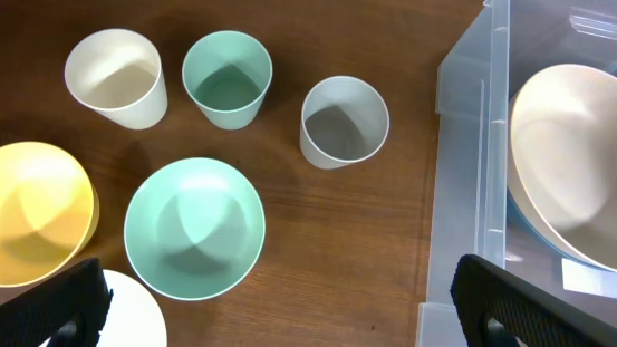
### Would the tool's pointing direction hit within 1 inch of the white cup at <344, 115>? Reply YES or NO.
NO

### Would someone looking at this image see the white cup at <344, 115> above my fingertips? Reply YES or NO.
YES

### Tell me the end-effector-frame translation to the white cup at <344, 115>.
right 6.2 cm; down 6.3 cm; forward 28.4 cm

